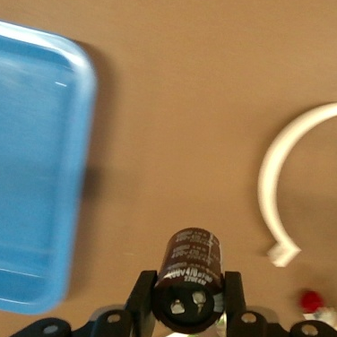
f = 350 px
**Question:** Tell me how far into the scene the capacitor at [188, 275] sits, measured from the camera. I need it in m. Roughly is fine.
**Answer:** 0.14

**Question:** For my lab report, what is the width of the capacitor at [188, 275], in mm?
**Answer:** 27

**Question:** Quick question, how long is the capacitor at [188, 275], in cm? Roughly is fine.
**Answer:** 5

